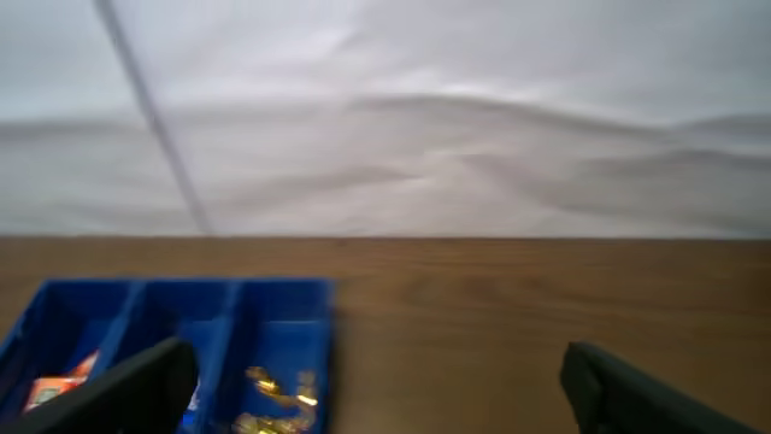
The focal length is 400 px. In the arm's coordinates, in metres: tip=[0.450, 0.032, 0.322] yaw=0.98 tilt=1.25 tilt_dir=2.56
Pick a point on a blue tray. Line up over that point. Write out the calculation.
Blue tray: pixel (253, 321)
Where the gripper would land: below the picture
Error right in the picture ≈ -0.152 m
Error up in the picture ≈ 0.170 m
Picture right, in the arm's axes = (cos(yaw), sin(yaw)) = (cos(0.98), sin(0.98)) = (0.557, 0.830)
Picture up, in the arm's axes = (-sin(yaw), cos(yaw)) = (-0.830, 0.557)
Move = error right × picture right + error up × picture up = -0.152 × (0.557, 0.830) + 0.170 × (-0.830, 0.557) = (-0.226, -0.031) m
New position = tip + move = (0.450, 0.032) + (-0.226, -0.031) = (0.224, 0.001) m
Distance to move = √((-0.226)² + (-0.031)²) = 0.228 m
Already lined up (within 0.02 m)? 0.228 ≥ 0.02, so no
